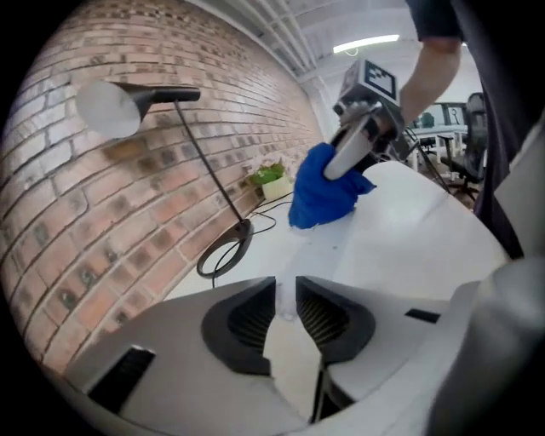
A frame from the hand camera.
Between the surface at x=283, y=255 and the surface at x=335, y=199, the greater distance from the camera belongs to the surface at x=283, y=255.
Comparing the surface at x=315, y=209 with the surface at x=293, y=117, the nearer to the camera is the surface at x=315, y=209.
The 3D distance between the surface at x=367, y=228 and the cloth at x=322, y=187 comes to 12cm.
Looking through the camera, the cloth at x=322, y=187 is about 17cm away.
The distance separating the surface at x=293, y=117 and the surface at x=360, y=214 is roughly 140cm.
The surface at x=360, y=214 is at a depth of 24cm.
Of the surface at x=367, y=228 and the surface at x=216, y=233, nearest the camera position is the surface at x=367, y=228.
